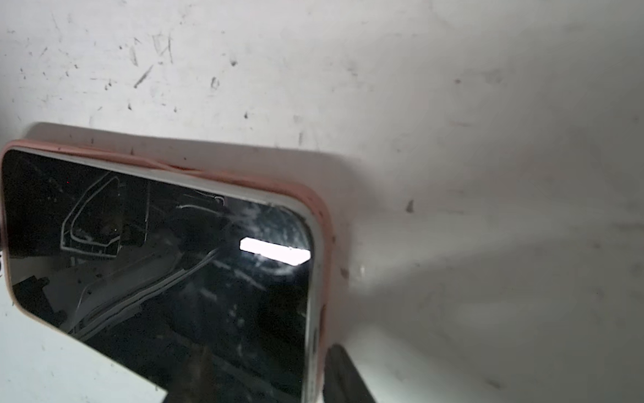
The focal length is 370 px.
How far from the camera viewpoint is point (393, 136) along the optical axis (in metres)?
0.102

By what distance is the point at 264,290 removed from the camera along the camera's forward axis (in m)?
0.110

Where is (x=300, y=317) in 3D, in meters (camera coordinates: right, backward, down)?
(-0.007, -0.109, 0.030)

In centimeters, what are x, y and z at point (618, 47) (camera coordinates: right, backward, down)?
(6.1, -8.5, -3.1)

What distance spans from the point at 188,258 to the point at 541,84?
104 mm

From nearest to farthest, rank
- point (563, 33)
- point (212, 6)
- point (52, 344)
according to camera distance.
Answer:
point (563, 33)
point (212, 6)
point (52, 344)

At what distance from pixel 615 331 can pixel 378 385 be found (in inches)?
2.32

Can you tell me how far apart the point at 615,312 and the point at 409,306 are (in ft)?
0.145

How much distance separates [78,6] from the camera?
12.3 centimetres

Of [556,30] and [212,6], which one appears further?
[212,6]

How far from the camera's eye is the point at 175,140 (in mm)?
122

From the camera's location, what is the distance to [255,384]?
0.120 m

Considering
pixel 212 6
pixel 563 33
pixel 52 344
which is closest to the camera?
pixel 563 33

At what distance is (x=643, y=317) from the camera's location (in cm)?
9.6

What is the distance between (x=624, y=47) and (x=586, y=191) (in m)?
0.029

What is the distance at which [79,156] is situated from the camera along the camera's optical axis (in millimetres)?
125

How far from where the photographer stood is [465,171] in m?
0.099

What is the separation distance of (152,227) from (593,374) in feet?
0.399

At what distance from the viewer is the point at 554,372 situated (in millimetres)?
105

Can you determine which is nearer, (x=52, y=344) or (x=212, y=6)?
(x=212, y=6)

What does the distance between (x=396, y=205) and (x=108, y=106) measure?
0.358ft

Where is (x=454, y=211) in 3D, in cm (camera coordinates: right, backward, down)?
(3.3, -10.2, 0.2)

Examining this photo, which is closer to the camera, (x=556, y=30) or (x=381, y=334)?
(x=556, y=30)
